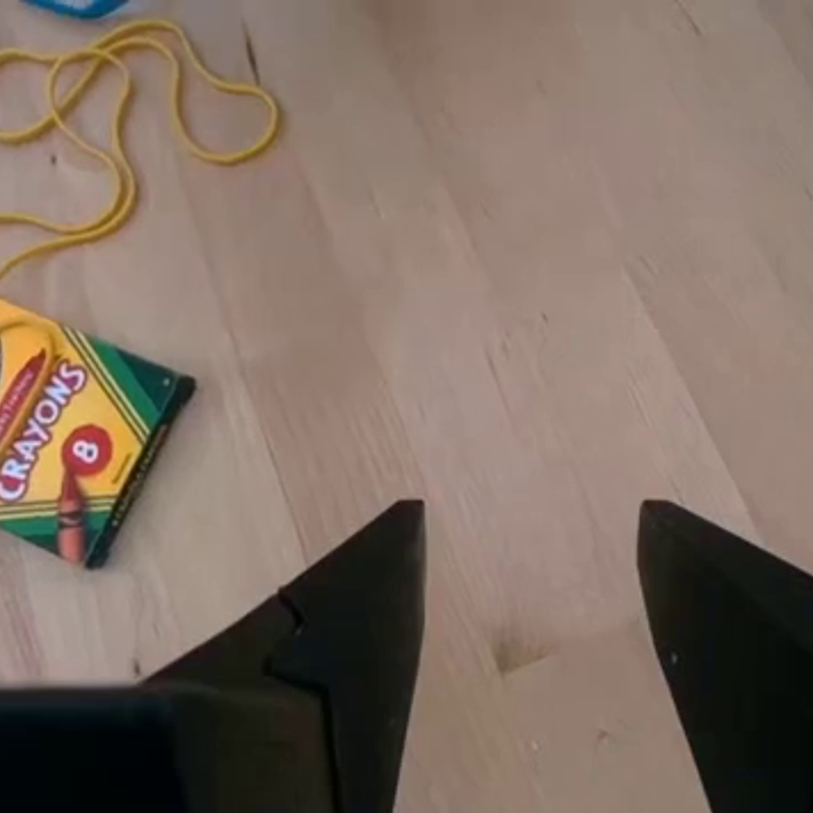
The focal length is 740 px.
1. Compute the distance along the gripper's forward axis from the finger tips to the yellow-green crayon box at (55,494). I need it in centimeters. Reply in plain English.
The approach depth from the fingertips to the yellow-green crayon box at (55,494) is about 12.7 cm.
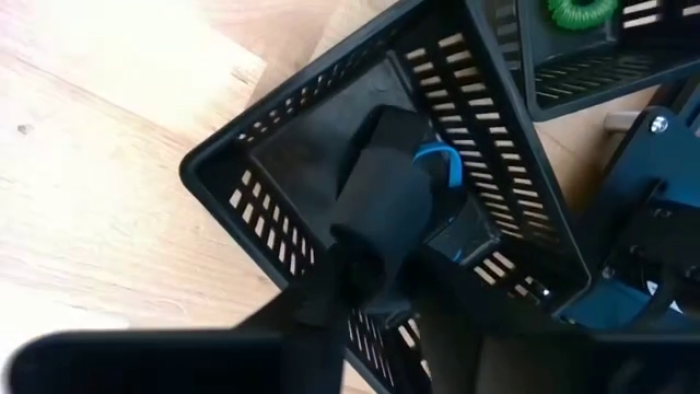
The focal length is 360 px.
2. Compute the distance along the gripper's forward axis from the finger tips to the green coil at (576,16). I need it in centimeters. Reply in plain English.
The approach depth from the fingertips to the green coil at (576,16) is about 10.0 cm.
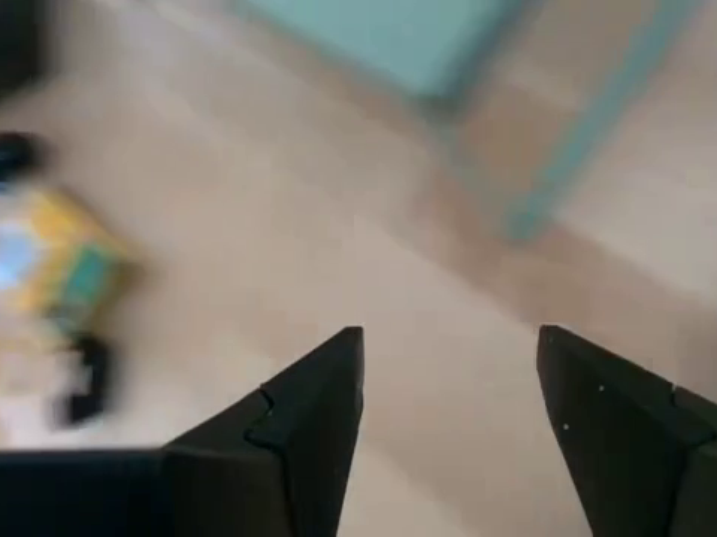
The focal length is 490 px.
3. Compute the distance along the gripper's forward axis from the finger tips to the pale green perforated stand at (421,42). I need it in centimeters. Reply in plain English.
The approach depth from the fingertips to the pale green perforated stand at (421,42) is about 19.0 cm.
